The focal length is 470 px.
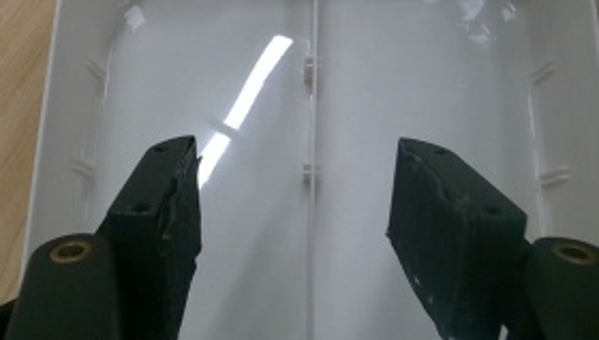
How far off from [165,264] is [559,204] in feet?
0.451

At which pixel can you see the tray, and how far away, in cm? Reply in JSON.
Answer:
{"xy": [54, 118], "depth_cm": 15.0}

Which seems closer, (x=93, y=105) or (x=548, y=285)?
(x=548, y=285)

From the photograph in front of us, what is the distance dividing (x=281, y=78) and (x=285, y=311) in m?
0.084

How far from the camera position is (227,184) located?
0.165 meters

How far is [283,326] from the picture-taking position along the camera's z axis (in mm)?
154

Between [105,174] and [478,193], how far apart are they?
13.0 cm

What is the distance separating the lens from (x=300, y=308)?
0.156 meters

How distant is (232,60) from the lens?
0.578 ft

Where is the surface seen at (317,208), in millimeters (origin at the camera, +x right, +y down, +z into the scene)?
(6, 14, 164)

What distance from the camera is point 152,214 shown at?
7.6cm

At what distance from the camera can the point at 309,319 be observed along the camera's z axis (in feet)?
0.503

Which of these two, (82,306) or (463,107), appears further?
(463,107)

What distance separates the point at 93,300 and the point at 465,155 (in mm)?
140

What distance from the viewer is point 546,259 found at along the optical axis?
74 mm

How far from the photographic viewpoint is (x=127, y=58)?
0.176 metres

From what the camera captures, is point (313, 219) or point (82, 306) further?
point (313, 219)

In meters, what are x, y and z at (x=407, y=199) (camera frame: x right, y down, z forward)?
(0.023, 0.007, 0.102)
